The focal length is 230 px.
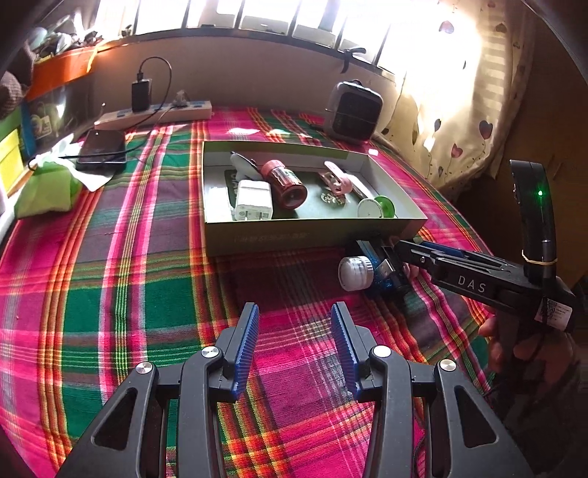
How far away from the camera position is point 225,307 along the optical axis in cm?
14.6

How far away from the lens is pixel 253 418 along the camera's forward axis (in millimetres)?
102

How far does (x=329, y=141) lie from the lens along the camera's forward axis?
42.6 cm

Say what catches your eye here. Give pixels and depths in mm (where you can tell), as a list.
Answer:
- black charger [142,93]: 288 mm
- white power strip [193,113]: 356 mm
- dark phone [103,149]
- green packet [46,190]

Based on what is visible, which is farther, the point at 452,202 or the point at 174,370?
the point at 452,202

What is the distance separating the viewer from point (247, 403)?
0.108 meters

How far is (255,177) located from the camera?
9.07 inches

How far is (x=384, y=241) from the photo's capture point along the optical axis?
8.12 inches

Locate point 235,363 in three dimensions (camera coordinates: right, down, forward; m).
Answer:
(-0.021, 0.040, 0.072)

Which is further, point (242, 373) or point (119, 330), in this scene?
point (119, 330)

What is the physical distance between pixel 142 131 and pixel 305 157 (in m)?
0.303

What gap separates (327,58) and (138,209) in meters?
0.613

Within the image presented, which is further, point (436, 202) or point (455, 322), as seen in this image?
point (436, 202)

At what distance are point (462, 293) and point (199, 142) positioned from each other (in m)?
0.361

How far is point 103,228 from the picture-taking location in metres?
0.157

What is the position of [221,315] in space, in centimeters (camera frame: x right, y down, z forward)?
(-4.8, 4.4, 14.2)

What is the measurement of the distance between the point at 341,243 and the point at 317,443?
16.7 centimetres

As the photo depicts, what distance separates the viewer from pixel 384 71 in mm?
508
